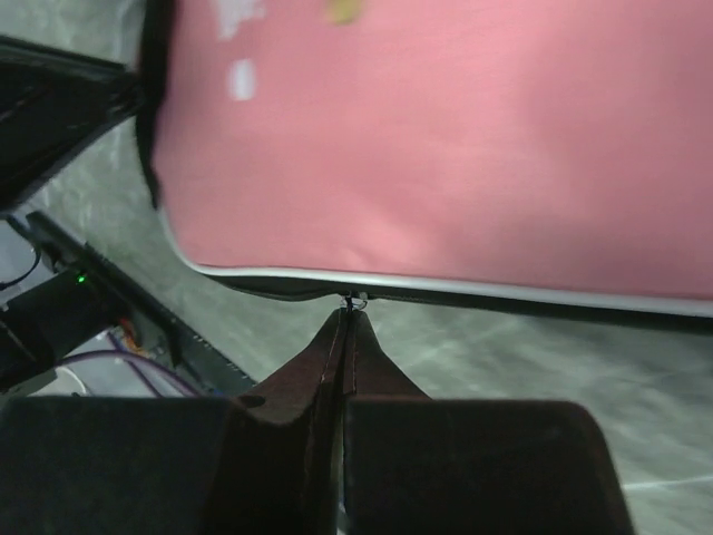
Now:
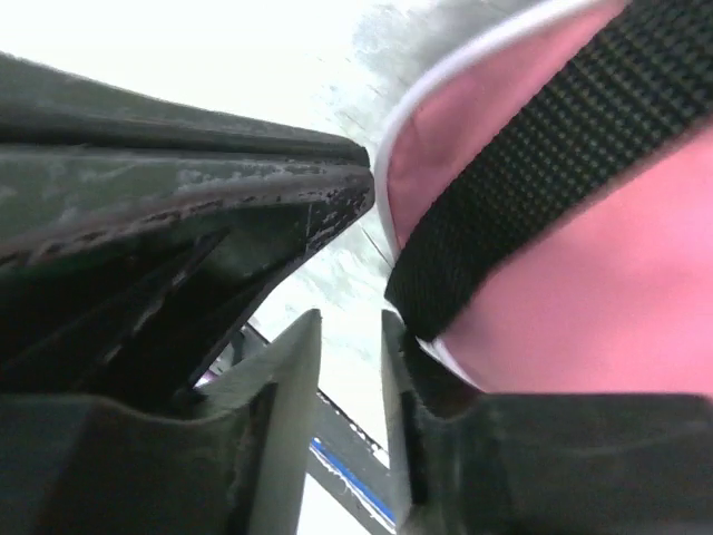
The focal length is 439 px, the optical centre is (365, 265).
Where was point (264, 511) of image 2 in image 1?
on the gripper
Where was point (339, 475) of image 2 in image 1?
hidden
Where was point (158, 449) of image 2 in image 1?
on the gripper
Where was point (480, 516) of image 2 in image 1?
on the gripper
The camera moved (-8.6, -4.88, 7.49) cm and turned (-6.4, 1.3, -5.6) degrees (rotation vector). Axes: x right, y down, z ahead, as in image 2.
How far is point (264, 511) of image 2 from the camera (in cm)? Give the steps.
Same point in image 1: it moves with the camera, so can't triangulate
Depth by eye ~ 7.4 cm
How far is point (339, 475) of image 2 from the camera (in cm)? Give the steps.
Same point in image 1: hidden, so can't triangulate
Depth by eye ~ 30.0 cm
